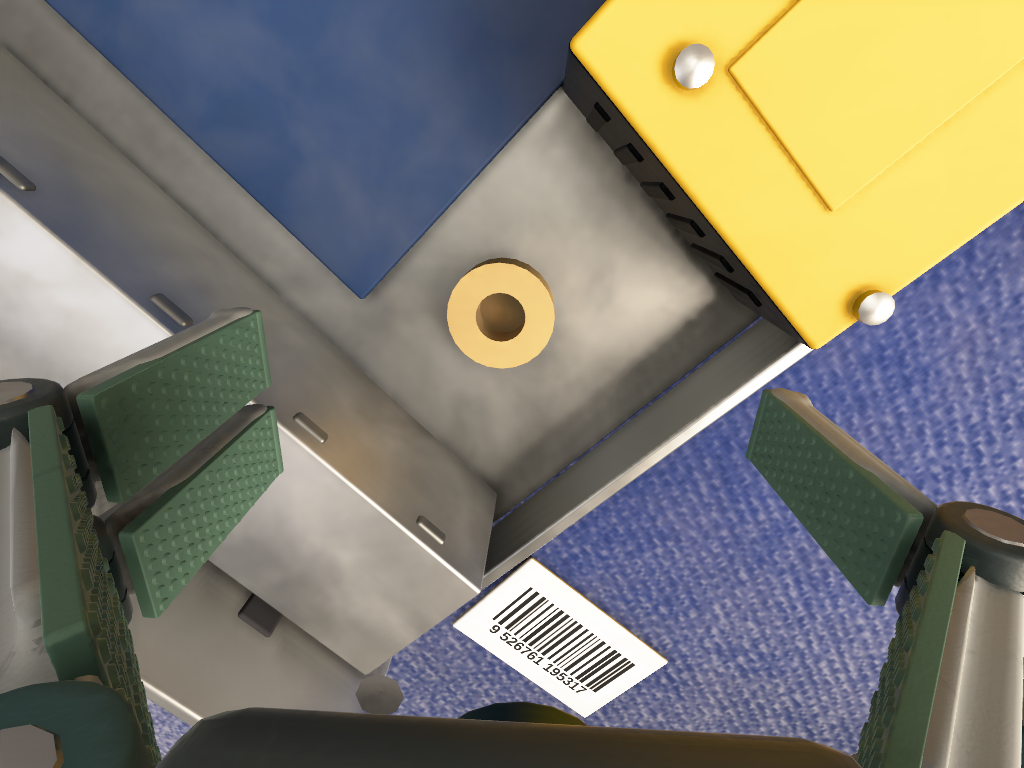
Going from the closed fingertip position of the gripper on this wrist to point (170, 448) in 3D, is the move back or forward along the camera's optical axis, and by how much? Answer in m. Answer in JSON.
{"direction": "back", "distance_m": 0.051}

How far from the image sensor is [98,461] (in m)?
0.107

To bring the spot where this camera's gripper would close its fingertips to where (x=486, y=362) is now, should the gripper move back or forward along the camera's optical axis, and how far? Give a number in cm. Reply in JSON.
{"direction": "forward", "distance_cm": 9.9}

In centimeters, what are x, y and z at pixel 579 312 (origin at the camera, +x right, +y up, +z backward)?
(3.7, 3.9, -27.9)

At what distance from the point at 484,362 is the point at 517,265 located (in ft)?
0.178

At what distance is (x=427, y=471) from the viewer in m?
0.282

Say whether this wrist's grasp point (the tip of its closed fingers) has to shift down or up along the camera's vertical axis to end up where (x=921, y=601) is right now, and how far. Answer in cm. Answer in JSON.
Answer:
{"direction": "down", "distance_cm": 3.0}

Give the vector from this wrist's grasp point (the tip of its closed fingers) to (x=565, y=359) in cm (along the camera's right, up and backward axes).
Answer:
(3.0, 2.2, -11.4)

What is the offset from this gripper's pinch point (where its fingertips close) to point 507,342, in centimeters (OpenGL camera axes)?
(-0.3, 3.0, -9.4)

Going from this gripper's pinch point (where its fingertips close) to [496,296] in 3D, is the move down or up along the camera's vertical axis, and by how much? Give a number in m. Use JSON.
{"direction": "up", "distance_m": 0.056}

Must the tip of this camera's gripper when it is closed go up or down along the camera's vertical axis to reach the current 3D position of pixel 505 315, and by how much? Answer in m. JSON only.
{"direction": "up", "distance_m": 0.046}

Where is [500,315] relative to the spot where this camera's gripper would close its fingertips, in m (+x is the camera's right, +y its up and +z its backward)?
(-0.007, 0.046, -0.107)

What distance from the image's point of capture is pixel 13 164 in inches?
8.04

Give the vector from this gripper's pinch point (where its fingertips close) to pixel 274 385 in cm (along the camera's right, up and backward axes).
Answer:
(-10.9, 0.8, -5.8)

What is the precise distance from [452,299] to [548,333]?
5.3 cm

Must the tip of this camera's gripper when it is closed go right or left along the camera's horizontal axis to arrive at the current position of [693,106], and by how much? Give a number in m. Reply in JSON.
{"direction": "right", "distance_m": 0.058}

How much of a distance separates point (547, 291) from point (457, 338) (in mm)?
53

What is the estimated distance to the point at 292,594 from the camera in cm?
25.6

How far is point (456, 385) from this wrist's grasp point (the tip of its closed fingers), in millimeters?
129

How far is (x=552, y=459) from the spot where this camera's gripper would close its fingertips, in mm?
146
